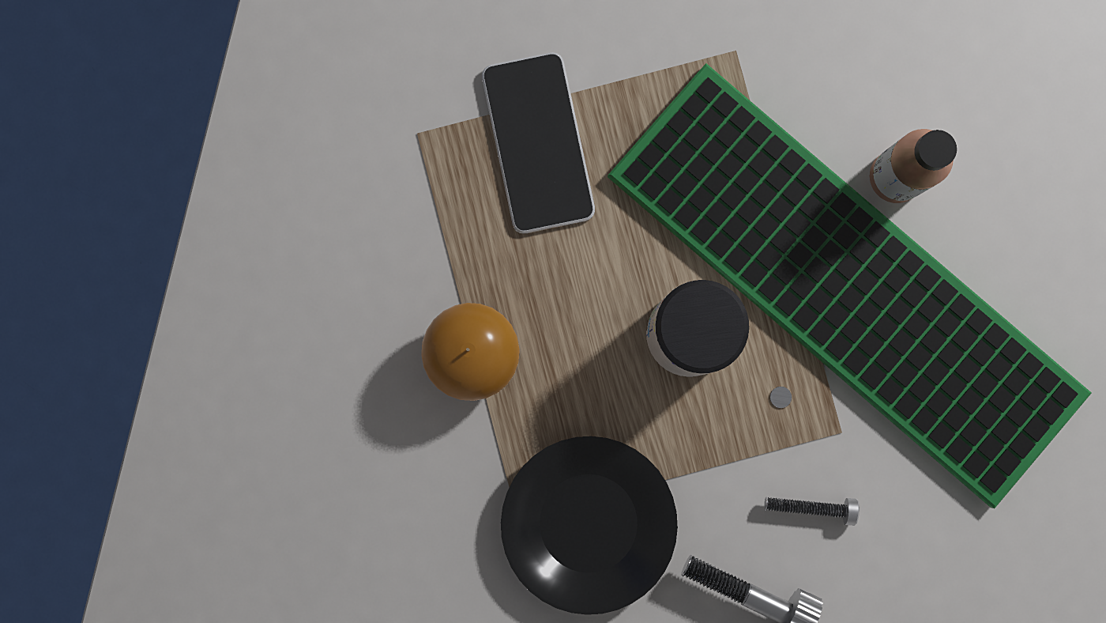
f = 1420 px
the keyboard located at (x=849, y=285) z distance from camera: 1.2 meters.
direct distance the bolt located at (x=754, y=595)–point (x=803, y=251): 0.3 meters.
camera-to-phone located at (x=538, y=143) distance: 1.2 meters.
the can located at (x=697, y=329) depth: 1.1 meters.
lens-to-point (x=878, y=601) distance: 1.2 meters.
